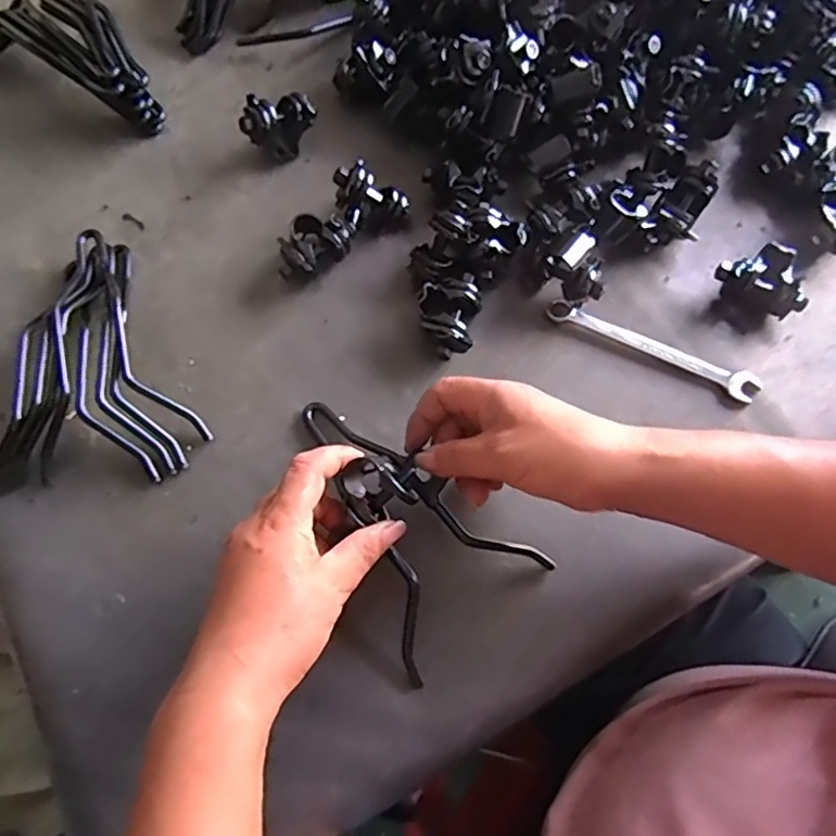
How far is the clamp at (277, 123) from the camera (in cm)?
53.9
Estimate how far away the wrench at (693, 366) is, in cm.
48.1
